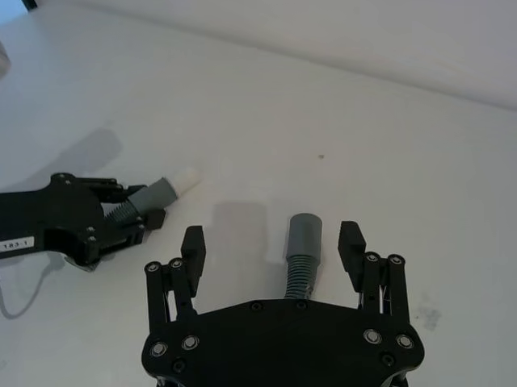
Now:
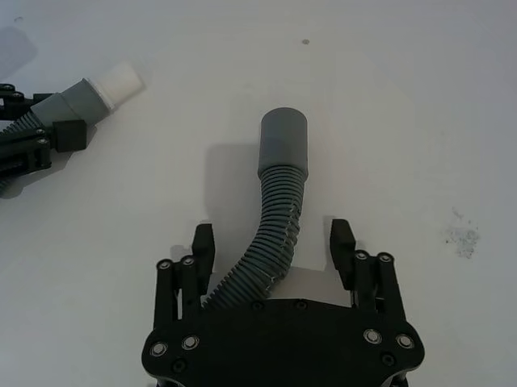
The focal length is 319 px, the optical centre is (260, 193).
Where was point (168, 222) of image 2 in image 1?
[215, 298]
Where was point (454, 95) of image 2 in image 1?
[422, 215]
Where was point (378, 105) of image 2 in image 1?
[368, 219]
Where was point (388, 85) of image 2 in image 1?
[375, 204]
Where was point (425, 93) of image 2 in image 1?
[402, 212]
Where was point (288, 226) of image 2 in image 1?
hidden
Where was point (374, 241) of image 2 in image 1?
hidden
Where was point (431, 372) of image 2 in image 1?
out of view
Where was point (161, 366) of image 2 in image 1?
on the gripper
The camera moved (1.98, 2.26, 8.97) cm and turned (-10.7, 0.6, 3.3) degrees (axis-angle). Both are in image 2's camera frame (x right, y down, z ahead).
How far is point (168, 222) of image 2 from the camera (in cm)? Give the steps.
In image 1: (215, 298)
Lens distortion: small
Corrected for the turn = (215, 298) rotated by (10.7, -0.6, -3.3) degrees = (218, 238)
Disparity in x = 218 - 168 = 50 px
Pixels from centre = 218 - 260 = -42 px
Depth = (focal length * move right - pixels from centre * move ahead) / disparity = (319 * 1.98 - (-42) * 8.97) / 50 = (631.62 - (-376.74)) / 50 = 1008.36 / 50 = 20.2 cm
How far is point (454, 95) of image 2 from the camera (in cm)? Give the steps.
In image 1: (422, 215)
Lens distortion: small
Corrected for the turn = (422, 215) rotated by (10.7, -0.6, -3.3) degrees = (418, 146)
Disparity in y = 146 - 95 = 51 px
Pixels from centre = 146 - 193 = -47 px
Depth = (focal length * move down - pixels from centre * move ahead) / disparity = (319 * 2.26 - (-47) * 8.97) / 51 = (720.94 - (-421.59)) / 51 = 1142.53 / 51 = 22.4 cm
